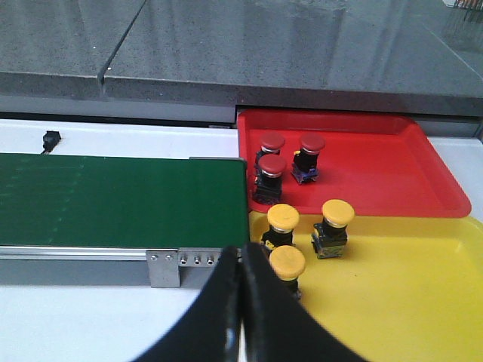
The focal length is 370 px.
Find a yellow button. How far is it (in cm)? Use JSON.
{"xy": [287, 260], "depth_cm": 38.1}
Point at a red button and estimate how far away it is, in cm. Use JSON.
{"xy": [272, 164], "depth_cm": 49.5}
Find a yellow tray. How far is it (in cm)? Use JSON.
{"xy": [401, 297], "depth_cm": 43.9}
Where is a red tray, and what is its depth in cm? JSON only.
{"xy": [379, 165], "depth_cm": 62.1}
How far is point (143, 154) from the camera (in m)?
0.612
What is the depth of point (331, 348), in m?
0.063
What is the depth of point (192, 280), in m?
0.444
